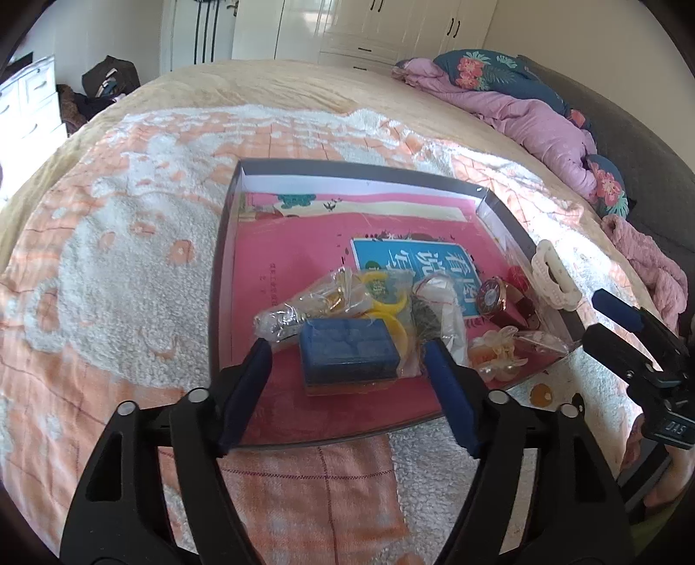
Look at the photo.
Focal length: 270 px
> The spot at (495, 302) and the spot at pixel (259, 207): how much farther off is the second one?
The spot at pixel (259, 207) is 1.6 in farther back.
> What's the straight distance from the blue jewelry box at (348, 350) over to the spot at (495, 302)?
It's about 5.6 in.
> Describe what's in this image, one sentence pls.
A gripper's open jaws are over a shallow pink-lined box of small items, including a blue block and clear plastic bags, on a bed with a fluffy, orange-checked blanket.
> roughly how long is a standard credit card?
About 8.6 cm
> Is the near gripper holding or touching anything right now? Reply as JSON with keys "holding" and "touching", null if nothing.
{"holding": null, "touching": null}
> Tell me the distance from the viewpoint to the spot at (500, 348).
It's 6.3 in away.
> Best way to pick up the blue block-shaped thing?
Grip opposite sides gently, lift straight up
